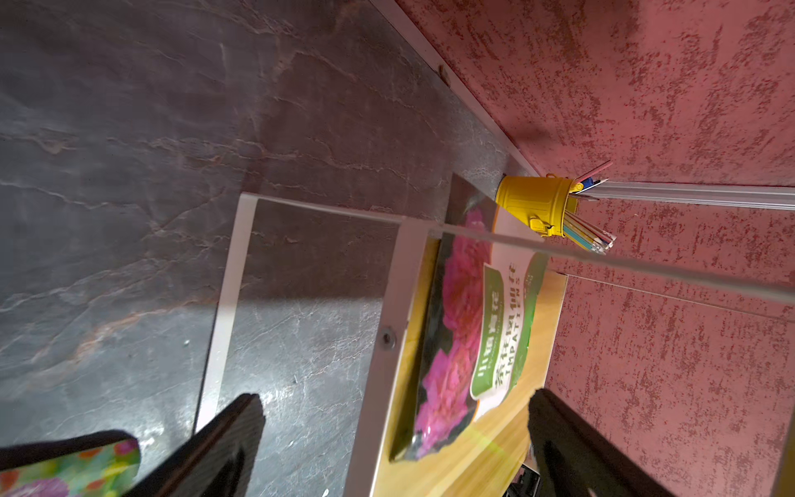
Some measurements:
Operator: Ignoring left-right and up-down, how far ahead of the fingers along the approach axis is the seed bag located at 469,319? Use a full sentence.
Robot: The fingertips would come level with the seed bag located at 469,319 after a forward move of 2.7 cm.
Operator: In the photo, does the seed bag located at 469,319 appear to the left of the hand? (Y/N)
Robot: N
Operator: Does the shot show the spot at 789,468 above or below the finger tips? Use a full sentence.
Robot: In the shot, the spot at 789,468 is below the finger tips.
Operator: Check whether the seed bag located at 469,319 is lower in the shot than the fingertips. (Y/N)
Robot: N.
